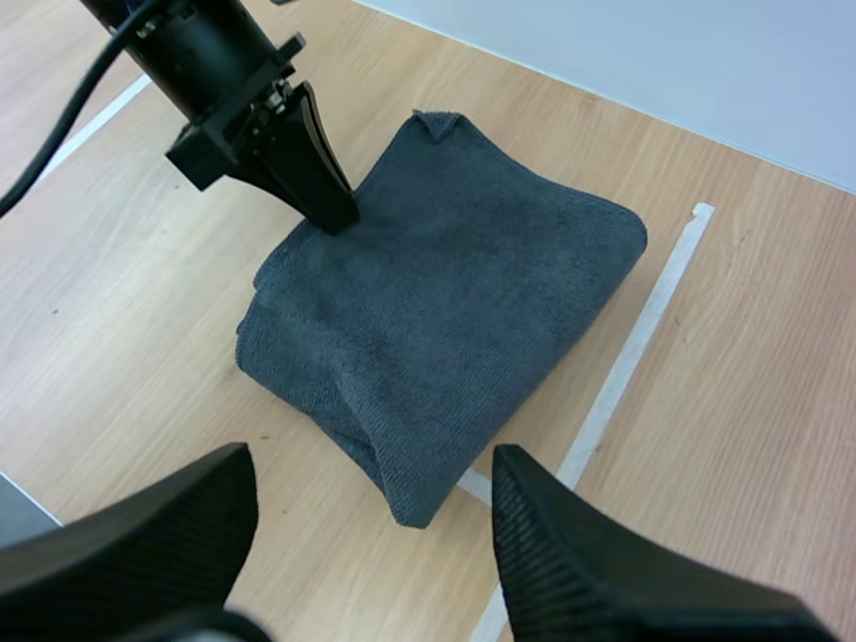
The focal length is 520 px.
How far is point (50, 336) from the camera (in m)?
0.341
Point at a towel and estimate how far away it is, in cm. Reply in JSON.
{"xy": [408, 328], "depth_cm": 29.5}
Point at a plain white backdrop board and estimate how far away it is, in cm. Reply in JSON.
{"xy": [753, 74], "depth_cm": 32.4}
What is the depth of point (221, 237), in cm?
36.6
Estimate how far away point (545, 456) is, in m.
0.293
